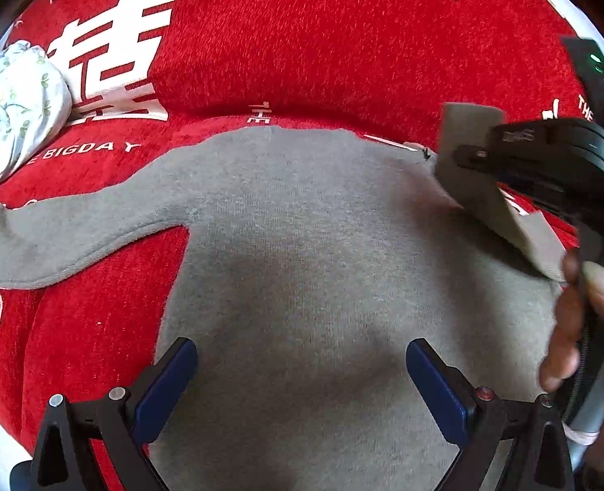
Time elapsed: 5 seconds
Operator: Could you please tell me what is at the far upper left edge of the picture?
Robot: It is a bundle of white cloth with a small, pale pattern.
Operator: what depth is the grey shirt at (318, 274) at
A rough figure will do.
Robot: 16 cm
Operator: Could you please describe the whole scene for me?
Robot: A grey long-sleeved garment is spread out on a red fabric covering with white lettering and symbols. Two dark gripper fingers with blue pads reach in from the bottom, and a hand holds a black device at the right. A bundle of pale patterned cloth sits in the upper left.
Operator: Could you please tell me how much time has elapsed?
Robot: The time elapsed is 5 seconds.
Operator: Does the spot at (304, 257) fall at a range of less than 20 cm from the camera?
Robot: Yes
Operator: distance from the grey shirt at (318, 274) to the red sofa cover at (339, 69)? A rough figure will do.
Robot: 28 cm
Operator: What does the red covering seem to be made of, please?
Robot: Soft, fuzzy fabric
